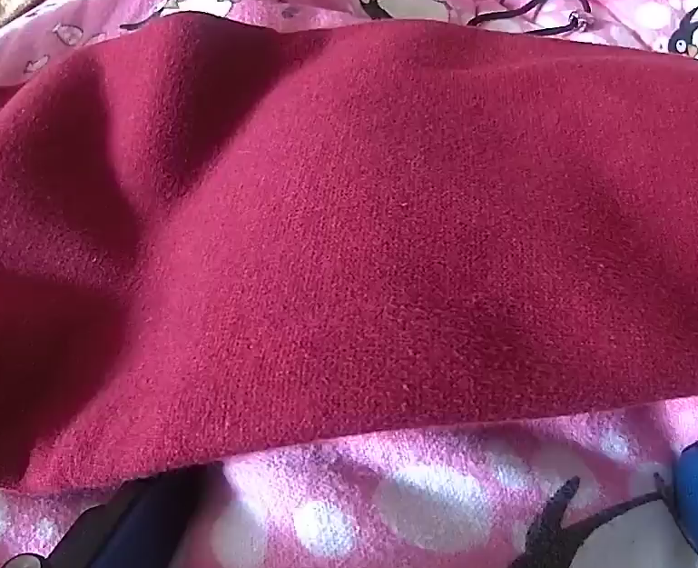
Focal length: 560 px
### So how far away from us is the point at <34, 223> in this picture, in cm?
roughly 12.9 centimetres

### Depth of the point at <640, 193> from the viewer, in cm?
roughly 9.7 centimetres

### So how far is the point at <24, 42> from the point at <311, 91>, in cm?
roughly 16.7 centimetres

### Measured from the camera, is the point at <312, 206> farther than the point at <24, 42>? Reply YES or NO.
NO

